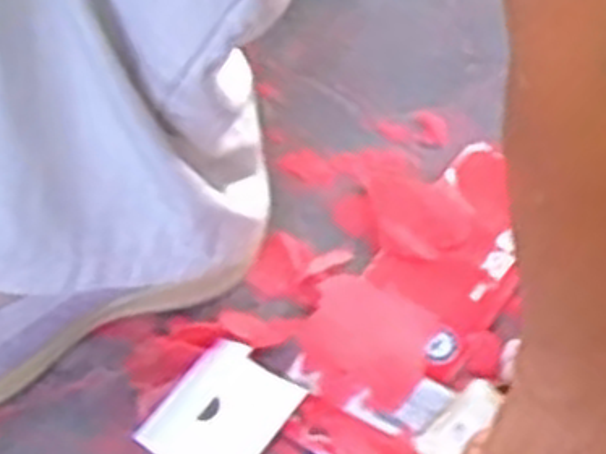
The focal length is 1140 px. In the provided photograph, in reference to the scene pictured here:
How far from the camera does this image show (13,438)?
572mm

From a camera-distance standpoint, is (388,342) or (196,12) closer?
(196,12)

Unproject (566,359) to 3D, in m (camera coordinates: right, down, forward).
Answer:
(0.100, 0.050, 0.432)

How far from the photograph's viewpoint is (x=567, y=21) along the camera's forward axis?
0.28 meters

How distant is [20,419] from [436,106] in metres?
0.32

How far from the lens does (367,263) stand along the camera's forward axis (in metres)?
0.64

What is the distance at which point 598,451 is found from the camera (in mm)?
464

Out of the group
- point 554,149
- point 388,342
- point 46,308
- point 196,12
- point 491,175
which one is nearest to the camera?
point 554,149

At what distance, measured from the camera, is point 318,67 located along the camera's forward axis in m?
0.73

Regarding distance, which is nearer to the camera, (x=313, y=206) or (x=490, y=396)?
(x=490, y=396)

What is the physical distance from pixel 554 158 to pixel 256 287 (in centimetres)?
32.1

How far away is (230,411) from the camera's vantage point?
0.58 m

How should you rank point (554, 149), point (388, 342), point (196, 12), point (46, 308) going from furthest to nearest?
1. point (388, 342)
2. point (46, 308)
3. point (196, 12)
4. point (554, 149)

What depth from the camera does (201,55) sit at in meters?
0.43

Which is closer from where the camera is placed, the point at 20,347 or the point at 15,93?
the point at 15,93

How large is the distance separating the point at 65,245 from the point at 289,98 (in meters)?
0.23

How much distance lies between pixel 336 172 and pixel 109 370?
186mm

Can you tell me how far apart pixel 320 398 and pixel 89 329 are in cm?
12.5

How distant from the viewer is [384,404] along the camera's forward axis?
1.946 ft

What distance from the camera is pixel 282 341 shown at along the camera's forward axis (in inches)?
24.03

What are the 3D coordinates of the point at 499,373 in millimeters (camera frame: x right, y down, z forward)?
(104, 78, 601)

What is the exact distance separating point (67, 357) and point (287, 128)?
0.658 feet

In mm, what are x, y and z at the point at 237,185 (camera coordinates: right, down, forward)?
(-33, -21, 579)
